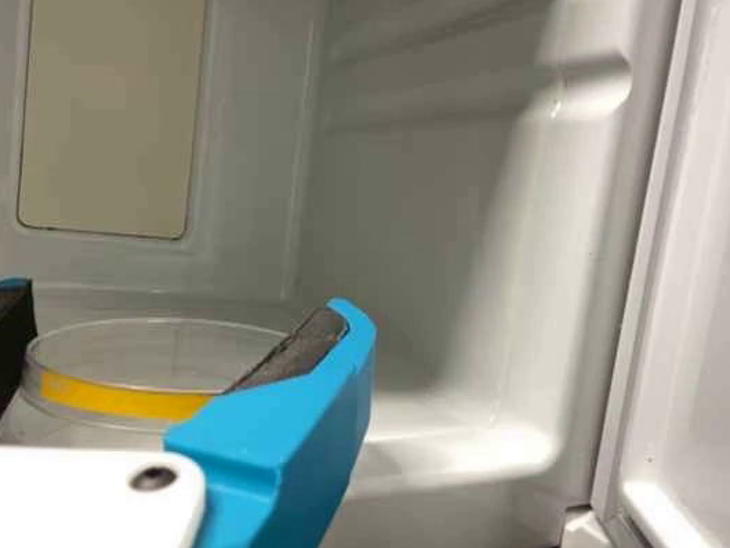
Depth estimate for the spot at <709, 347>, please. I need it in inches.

Looks like 6.6 inches.

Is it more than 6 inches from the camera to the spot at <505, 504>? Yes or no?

yes

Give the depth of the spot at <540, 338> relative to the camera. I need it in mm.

The camera is 233 millimeters from the spot at <540, 338>.

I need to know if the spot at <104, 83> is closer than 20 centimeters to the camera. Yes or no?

no

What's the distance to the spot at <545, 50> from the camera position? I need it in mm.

Close to 240 millimeters.

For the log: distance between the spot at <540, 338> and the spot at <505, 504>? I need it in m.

Estimated: 0.060 meters.

